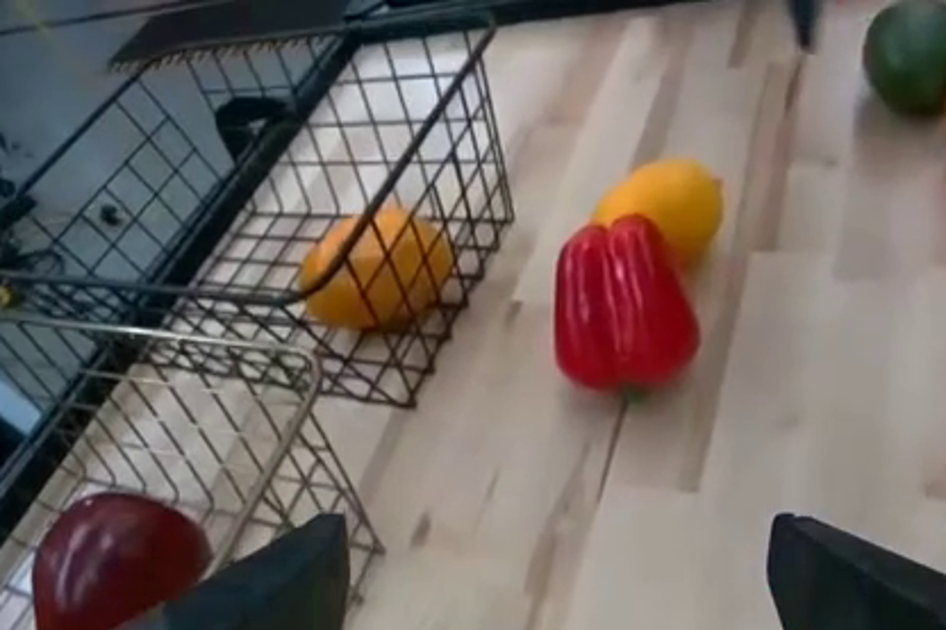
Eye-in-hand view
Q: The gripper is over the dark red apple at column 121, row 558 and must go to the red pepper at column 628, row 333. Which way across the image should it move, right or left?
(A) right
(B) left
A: A
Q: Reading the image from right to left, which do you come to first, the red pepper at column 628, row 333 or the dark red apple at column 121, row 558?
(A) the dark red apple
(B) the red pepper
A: B
